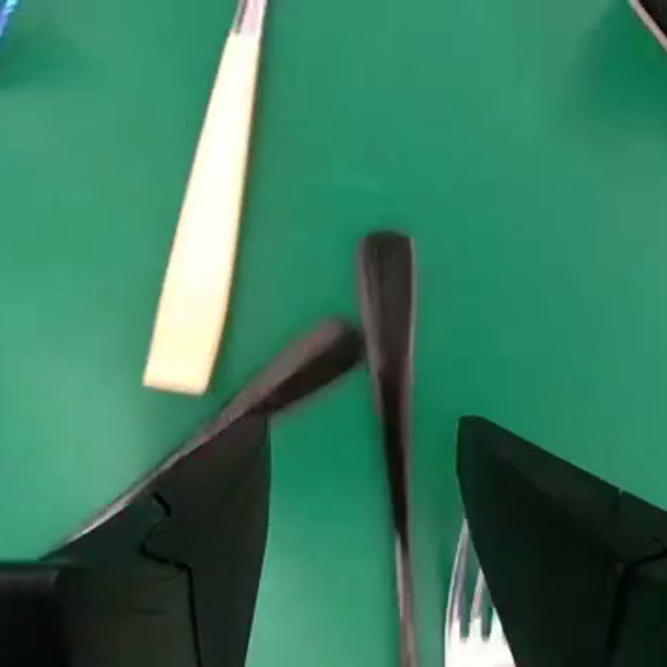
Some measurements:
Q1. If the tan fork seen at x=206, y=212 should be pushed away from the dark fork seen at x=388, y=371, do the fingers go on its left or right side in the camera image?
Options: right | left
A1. right

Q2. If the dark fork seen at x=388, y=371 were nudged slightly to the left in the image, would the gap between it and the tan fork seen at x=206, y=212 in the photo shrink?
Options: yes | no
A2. yes

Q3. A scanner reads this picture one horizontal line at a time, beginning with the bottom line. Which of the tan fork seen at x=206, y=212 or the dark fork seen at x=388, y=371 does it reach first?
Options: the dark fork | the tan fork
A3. the dark fork

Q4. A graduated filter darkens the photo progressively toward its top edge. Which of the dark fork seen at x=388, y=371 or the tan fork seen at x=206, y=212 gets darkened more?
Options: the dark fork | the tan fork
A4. the tan fork

